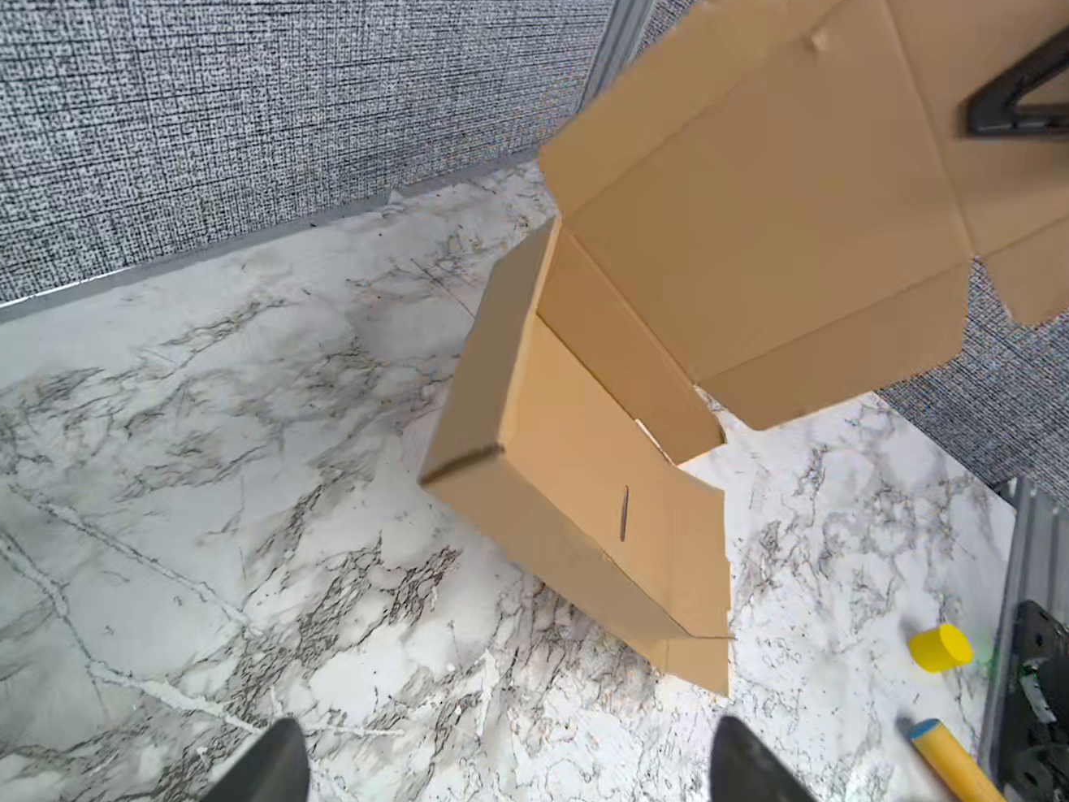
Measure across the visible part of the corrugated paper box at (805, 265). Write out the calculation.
True size ≈ 22.6 cm
Edges: (608, 90), (922, 370)
Size in the image = √((922 - 608)² + (370 - 90)²) = 421 px
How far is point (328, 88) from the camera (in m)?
0.500
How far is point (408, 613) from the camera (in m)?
0.355
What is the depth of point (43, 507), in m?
0.324
